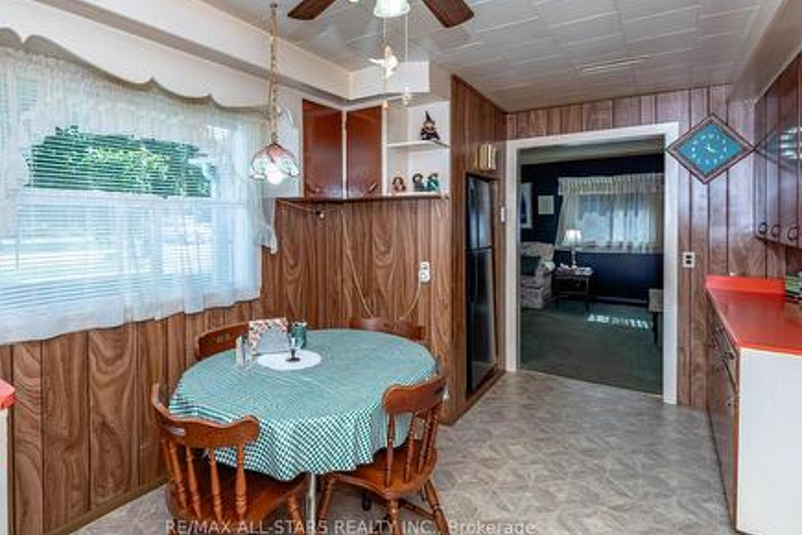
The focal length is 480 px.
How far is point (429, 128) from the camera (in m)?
3.23
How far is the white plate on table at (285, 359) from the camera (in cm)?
215.8
